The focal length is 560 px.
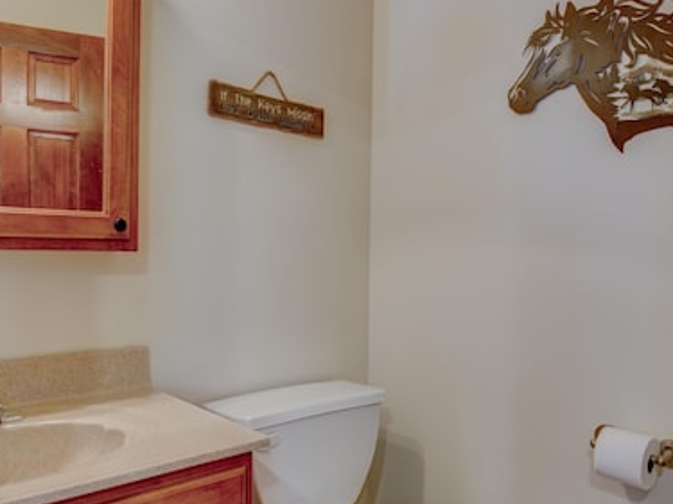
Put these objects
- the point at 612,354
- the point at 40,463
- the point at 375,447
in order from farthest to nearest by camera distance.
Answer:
the point at 375,447
the point at 612,354
the point at 40,463

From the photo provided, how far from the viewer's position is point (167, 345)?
1510 mm

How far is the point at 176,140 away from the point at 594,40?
1.14 m

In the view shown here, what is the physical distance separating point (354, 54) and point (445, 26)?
33cm

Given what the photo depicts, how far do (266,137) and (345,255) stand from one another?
0.49 metres

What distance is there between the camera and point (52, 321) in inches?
52.9

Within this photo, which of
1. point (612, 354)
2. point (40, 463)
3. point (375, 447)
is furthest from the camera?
point (375, 447)

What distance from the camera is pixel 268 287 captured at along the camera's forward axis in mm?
1733

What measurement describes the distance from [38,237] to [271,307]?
0.70 metres

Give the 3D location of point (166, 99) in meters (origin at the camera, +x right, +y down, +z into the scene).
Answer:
(-0.44, -0.40, 1.50)

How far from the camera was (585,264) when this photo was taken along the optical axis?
148 cm

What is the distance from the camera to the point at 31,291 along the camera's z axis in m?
1.32

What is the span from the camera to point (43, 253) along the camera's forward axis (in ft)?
4.37

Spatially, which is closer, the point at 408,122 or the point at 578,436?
the point at 578,436

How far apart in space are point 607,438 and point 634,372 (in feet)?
0.60

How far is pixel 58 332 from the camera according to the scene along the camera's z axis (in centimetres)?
135

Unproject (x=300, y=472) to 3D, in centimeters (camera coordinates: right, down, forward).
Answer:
(-9, 60, 153)

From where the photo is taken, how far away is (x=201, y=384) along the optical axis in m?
1.58

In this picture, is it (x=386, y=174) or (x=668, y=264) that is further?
(x=386, y=174)

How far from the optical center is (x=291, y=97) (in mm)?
1788

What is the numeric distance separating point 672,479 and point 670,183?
0.72 m

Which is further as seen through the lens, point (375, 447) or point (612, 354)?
point (375, 447)

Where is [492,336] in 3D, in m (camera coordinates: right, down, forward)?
(0.47, 0.25, 1.67)
